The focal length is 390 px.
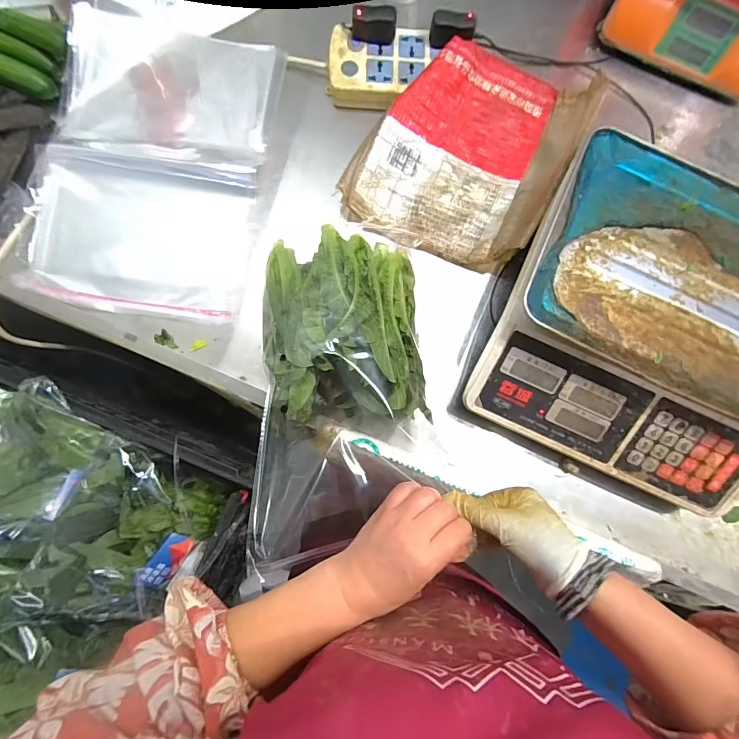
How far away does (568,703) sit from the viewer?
7.73 inches

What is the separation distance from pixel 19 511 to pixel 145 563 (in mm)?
145

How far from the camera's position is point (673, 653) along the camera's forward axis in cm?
25.9

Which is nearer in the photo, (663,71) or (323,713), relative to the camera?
(323,713)

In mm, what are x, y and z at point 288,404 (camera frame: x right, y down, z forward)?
(-75, 33, 366)

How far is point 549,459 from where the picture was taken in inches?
18.63

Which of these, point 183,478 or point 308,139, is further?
point 308,139

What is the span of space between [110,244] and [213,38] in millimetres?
307

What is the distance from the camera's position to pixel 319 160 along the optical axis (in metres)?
0.53

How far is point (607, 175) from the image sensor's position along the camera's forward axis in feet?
1.38

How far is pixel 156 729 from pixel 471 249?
52.3cm

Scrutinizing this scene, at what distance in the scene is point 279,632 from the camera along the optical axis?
11.30 inches

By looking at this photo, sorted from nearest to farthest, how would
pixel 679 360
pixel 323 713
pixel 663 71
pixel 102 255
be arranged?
pixel 323 713 → pixel 679 360 → pixel 102 255 → pixel 663 71

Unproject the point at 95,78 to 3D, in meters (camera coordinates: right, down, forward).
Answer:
(-0.345, -0.366, 0.507)

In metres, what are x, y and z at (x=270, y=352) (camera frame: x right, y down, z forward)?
(-0.099, -0.017, 0.394)

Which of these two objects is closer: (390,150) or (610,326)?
(610,326)

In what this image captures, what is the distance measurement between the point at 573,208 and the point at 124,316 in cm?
51.6

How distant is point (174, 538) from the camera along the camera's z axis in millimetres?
411

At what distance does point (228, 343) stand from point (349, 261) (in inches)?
7.44

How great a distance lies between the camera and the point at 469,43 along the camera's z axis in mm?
491

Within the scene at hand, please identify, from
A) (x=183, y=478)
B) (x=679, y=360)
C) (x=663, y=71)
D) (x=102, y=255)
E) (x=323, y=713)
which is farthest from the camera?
(x=663, y=71)

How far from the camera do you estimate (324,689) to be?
0.20m

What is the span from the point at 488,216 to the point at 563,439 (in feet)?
0.96
